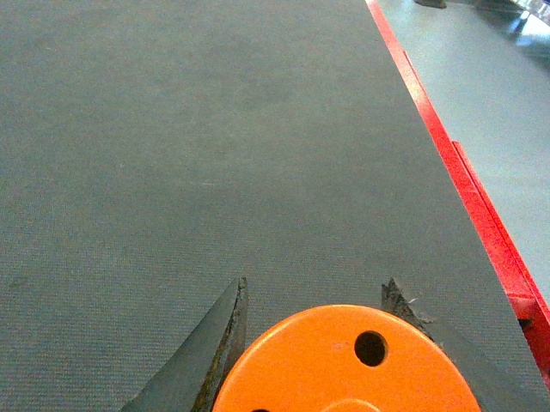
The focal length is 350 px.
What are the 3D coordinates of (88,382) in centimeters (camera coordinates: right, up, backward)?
(-11.9, -10.5, -21.3)

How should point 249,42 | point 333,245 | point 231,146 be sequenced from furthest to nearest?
point 249,42 → point 231,146 → point 333,245

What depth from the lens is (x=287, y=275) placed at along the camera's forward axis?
278 mm

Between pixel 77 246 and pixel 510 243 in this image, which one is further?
pixel 510 243

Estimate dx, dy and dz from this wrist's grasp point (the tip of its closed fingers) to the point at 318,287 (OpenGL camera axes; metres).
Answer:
(0.022, -0.036, -0.172)

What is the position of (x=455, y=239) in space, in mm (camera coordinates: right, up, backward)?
(168, -24, -327)

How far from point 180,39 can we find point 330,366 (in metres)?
0.599

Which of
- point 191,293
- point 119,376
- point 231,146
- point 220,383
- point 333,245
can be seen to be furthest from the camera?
point 231,146

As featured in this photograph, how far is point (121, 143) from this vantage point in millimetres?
362

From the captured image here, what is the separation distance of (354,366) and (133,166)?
32.9 cm

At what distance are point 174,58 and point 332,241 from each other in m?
0.376

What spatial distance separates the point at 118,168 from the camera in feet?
1.101

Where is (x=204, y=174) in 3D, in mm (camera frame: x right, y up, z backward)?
(-75, 39, -344)

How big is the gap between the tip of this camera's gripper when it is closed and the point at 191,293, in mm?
178

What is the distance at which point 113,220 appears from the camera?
11.54 inches

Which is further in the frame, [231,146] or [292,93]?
[292,93]

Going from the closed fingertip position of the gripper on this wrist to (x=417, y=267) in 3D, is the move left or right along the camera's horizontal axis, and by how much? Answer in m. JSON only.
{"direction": "right", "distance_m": 0.111}

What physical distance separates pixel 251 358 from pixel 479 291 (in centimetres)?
28.5

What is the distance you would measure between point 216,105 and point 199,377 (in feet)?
1.350

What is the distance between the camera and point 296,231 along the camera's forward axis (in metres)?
0.308

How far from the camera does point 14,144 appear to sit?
1.122 feet

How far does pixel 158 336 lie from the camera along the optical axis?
235mm

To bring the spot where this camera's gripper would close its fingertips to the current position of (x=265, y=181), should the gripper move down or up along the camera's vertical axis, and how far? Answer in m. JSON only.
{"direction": "up", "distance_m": 0.056}

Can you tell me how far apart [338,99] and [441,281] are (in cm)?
29.2

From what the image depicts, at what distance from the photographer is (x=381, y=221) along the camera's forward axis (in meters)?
0.331

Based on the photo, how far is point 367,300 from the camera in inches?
10.68
